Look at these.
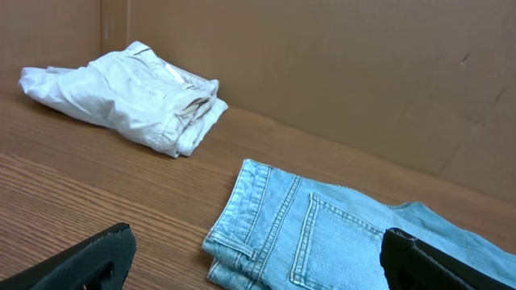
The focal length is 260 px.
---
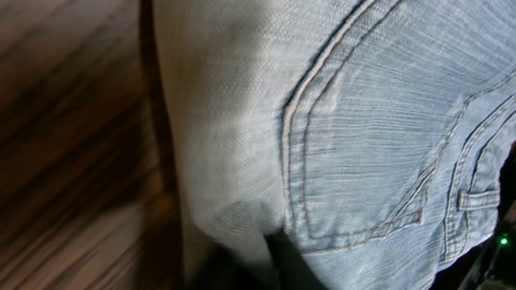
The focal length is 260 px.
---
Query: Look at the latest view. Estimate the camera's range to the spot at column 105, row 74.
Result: 8.0 centimeters.
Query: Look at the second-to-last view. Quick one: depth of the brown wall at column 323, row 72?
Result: 56.5 centimeters.
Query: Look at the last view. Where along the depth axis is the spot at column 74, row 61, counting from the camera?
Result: 7.3 centimeters.
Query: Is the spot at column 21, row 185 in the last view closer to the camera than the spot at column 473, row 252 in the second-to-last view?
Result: Yes.
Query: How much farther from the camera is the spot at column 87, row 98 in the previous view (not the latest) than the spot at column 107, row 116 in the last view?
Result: 30.7 centimeters.
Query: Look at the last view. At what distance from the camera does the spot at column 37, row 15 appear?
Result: 6.9 centimeters.
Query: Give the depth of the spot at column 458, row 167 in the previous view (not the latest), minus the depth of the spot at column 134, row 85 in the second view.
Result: 50.8 centimeters.
